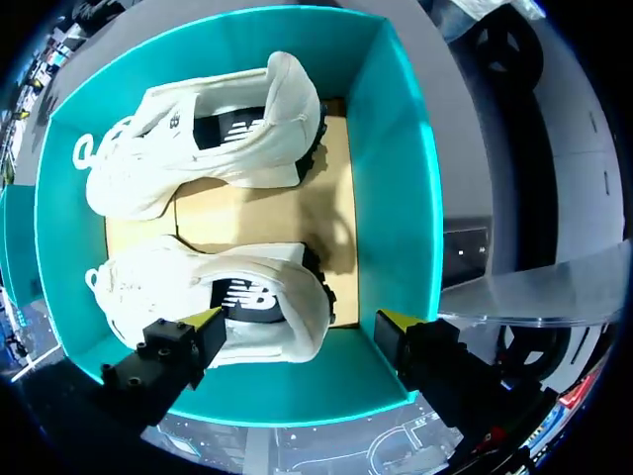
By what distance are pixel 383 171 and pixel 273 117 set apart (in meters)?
0.094

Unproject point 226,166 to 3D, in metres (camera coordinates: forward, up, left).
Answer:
(0.138, 0.051, 0.060)

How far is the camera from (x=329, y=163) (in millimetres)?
224

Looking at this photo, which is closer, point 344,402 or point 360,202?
point 344,402

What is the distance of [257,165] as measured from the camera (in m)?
0.152

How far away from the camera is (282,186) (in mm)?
208

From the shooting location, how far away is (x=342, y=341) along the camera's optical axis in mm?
209

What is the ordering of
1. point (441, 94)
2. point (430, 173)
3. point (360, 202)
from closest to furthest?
point (430, 173) → point (360, 202) → point (441, 94)

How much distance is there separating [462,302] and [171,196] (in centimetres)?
45.2

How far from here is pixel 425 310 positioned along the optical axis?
107 mm

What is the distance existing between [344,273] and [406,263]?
0.111 meters

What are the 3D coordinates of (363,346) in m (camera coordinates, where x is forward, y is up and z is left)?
(0.196, -0.117, -0.057)

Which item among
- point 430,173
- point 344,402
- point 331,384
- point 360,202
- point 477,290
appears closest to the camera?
point 430,173

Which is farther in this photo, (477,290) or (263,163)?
(477,290)

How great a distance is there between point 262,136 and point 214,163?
3.9 centimetres

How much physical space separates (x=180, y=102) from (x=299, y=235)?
17.6cm

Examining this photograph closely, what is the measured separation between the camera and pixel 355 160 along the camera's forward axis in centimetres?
21.2

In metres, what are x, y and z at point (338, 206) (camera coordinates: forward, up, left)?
(0.229, 0.034, -0.032)

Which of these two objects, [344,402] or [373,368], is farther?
[373,368]

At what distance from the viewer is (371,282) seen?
0.652 feet

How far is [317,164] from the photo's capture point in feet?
0.732

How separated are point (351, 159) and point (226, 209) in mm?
150

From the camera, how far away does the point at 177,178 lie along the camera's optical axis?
0.429 ft
